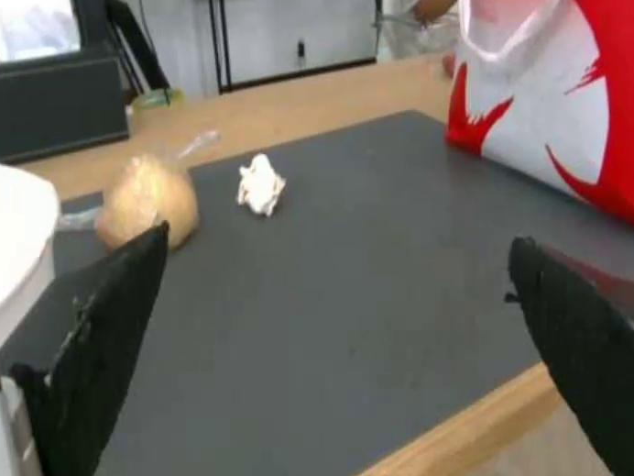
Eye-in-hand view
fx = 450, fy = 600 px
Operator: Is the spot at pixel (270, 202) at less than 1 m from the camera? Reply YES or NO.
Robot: YES.
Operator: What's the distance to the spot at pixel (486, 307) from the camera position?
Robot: Maybe 33.0 cm.
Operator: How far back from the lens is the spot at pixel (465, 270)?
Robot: Its depth is about 36.7 cm.
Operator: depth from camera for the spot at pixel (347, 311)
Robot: It's roughly 33.2 cm from the lens.
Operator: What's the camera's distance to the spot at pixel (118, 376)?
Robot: Estimated at 9.8 cm.
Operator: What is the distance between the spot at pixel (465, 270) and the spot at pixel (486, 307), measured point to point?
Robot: 4.1 cm
